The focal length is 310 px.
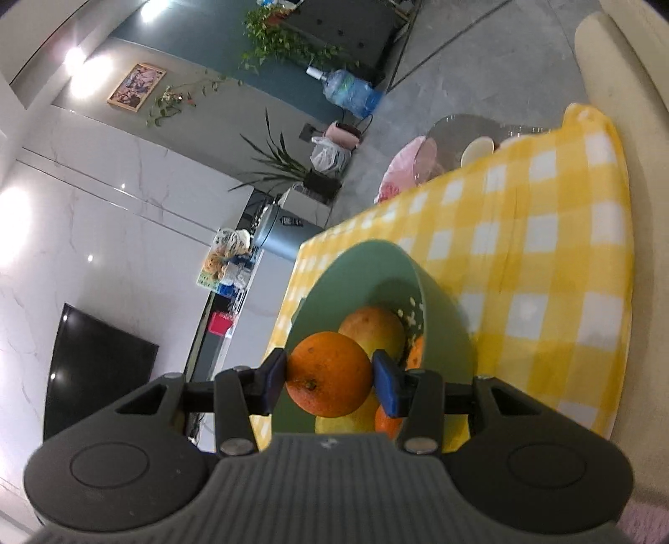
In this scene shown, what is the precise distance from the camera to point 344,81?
1891 mm

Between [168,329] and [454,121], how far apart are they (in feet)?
5.985

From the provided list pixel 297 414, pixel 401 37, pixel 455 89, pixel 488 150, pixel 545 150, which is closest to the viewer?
pixel 545 150

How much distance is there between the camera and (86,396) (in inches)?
54.56

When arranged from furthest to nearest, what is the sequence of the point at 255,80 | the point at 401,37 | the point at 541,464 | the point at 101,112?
the point at 401,37 > the point at 255,80 > the point at 101,112 > the point at 541,464

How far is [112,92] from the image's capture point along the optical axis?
1.553 m

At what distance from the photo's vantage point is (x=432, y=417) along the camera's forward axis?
0.224 ft

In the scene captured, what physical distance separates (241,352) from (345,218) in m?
0.936

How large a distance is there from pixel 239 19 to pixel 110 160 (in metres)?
1.631

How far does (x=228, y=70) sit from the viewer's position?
6.203 ft

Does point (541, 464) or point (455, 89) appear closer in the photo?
point (541, 464)

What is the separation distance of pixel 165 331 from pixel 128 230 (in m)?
0.672

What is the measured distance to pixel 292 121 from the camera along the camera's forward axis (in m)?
2.117

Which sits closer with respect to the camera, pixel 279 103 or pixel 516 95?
pixel 516 95

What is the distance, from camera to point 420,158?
2.054 ft

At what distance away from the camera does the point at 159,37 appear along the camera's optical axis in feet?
5.434

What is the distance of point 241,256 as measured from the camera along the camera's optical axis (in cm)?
187.3

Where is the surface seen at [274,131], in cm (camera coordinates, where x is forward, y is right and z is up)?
(206.0, -40.5, 108.0)

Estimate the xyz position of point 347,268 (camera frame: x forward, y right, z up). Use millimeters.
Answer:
(274, 15, 11)

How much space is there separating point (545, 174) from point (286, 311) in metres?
0.515

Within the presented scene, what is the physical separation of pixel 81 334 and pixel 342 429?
192.1cm

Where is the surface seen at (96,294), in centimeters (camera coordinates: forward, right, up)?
(152.5, -143.0, -8.0)

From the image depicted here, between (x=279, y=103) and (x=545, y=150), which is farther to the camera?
(x=279, y=103)
